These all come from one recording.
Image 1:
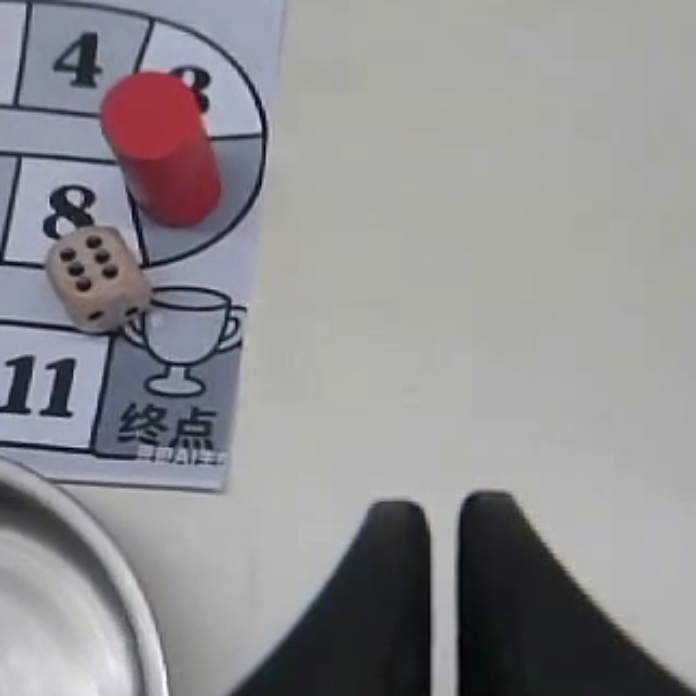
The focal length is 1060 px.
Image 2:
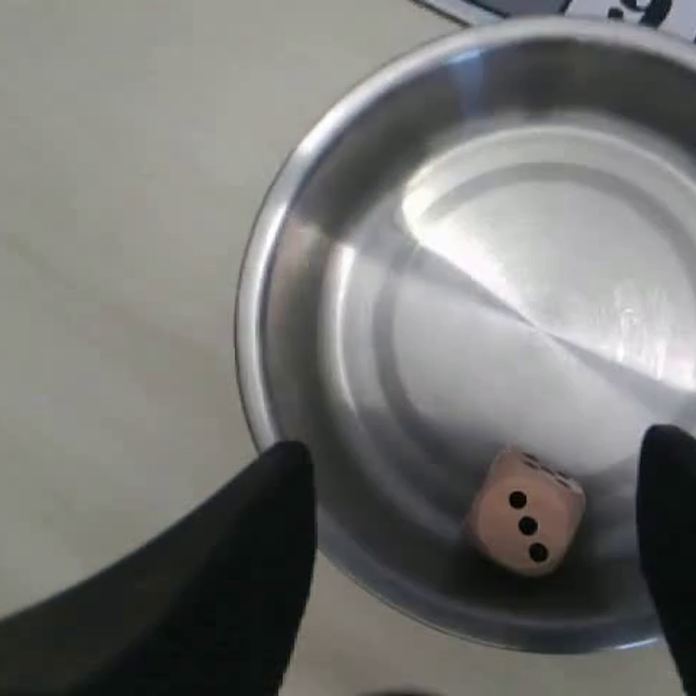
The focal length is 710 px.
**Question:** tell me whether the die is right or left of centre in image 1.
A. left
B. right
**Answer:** A

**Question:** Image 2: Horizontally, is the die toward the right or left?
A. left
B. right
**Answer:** B

